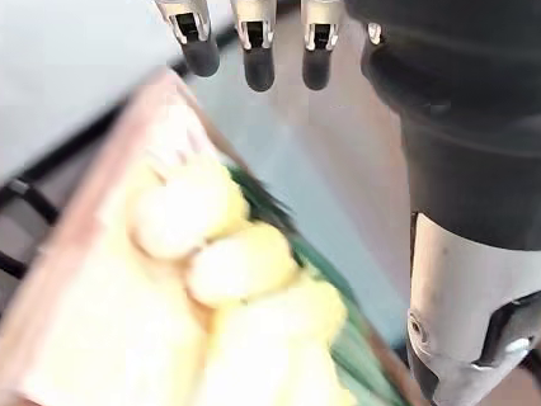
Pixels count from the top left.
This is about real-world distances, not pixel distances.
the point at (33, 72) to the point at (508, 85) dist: 62 cm
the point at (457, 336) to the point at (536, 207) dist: 4 cm
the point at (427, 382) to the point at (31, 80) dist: 61 cm
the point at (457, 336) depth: 9 cm
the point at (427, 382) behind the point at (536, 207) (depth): 4 cm
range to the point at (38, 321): 19 cm
